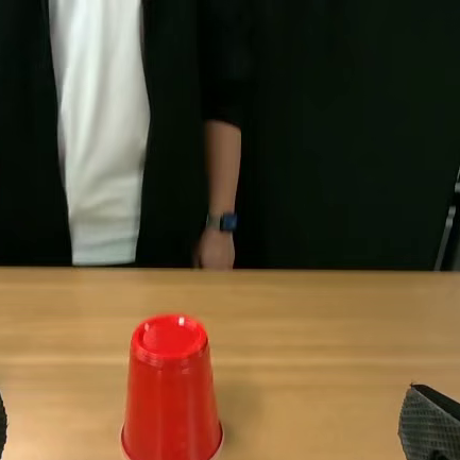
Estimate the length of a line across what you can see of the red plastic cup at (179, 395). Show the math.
Actual size ~ 7.1 cm
Edge pixels: (128, 395), (214, 395)
Size in the image = 214 - 128 = 86 px
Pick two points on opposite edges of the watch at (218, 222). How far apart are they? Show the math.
Actual size ~ 5.6 cm
Edge pixels: (206, 222), (237, 222)
Size in the image = 237 - 206 = 31 px
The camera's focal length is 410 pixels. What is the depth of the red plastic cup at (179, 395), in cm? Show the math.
Distance from the camera = focal length * actual size / size in the image = 410 * 7.1 / 86 = 33.8 cm
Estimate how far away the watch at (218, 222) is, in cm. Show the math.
Distance from the camera = focal length * actual size / size in the image = 410 * 5.6 / 31 = 74.1 cm
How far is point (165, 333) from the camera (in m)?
0.342
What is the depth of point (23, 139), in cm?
67.3
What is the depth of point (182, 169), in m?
0.704
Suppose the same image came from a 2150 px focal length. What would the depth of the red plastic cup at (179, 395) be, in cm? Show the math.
Distance from the camera = focal length * actual size / size in the image = 2150 * 7.1 / 86 = 177.5 cm
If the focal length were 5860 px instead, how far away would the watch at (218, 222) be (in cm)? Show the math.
Distance from the camera = focal length * actual size / size in the image = 5860 * 5.6 / 31 = 1058.6 cm
